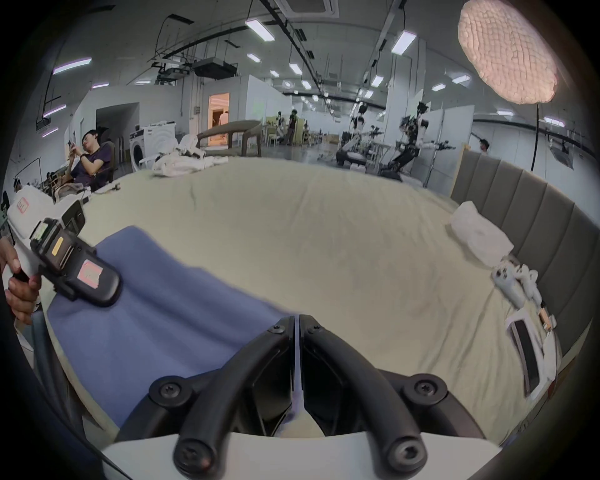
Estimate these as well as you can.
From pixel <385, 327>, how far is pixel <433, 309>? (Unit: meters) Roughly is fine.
about 0.10 m
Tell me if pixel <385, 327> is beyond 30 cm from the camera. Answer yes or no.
no
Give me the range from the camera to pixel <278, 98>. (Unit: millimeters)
about 5787 mm
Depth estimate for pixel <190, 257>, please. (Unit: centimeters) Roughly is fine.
about 24 cm
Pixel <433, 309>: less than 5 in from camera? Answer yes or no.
no
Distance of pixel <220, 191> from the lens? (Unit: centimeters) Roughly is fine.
about 46 cm
